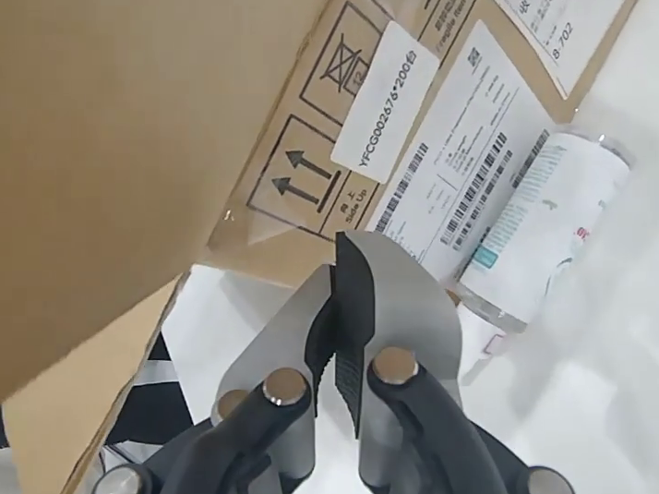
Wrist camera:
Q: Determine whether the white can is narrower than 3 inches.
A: yep
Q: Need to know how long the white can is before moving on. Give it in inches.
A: 4.1 inches
